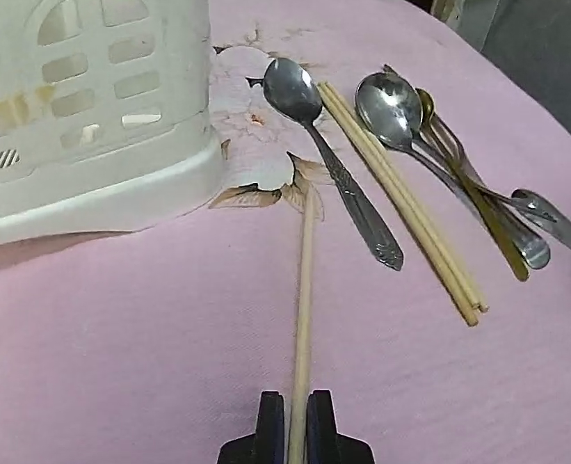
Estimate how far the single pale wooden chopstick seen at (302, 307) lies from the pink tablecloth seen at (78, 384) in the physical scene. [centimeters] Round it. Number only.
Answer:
9
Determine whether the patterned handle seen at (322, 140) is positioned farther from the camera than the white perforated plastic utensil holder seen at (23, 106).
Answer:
Yes
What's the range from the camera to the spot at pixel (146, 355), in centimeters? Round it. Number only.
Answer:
14
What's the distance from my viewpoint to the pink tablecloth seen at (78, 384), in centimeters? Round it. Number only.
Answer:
13
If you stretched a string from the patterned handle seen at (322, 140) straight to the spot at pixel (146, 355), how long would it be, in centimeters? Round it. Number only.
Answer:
16
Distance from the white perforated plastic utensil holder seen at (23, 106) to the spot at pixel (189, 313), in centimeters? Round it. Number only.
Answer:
10
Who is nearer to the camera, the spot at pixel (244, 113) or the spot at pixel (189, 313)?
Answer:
spot at pixel (189, 313)
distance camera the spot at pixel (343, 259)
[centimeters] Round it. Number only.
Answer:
18
